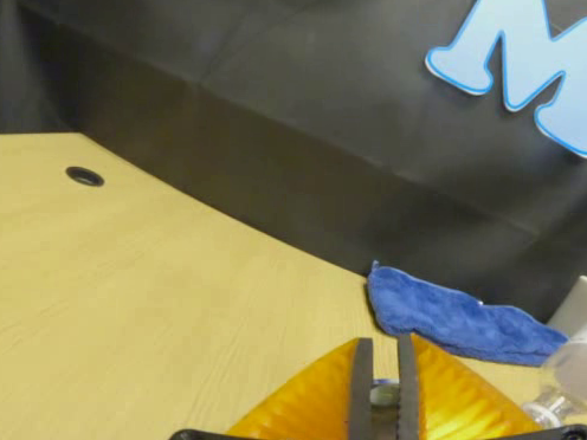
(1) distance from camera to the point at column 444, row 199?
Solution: Depth: 22.9 inches.
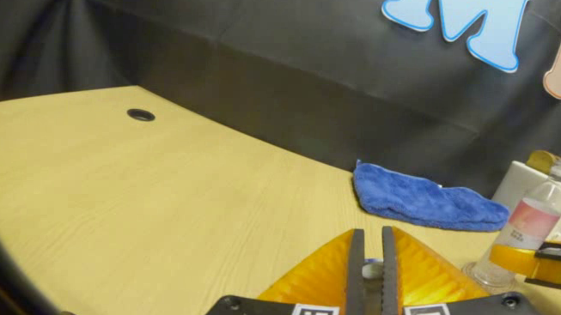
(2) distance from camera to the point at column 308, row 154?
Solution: Depth: 24.2 inches.
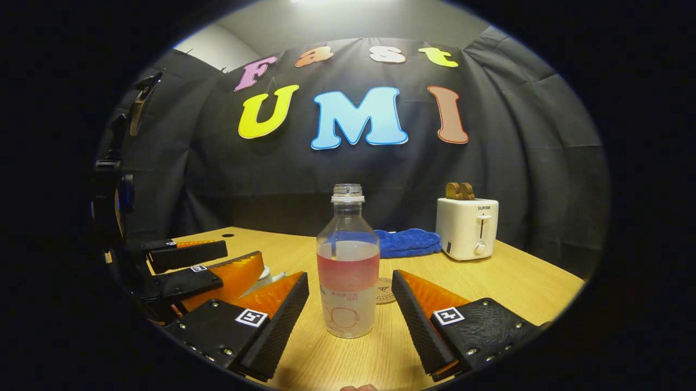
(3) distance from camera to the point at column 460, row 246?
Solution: Depth: 12.5 inches.
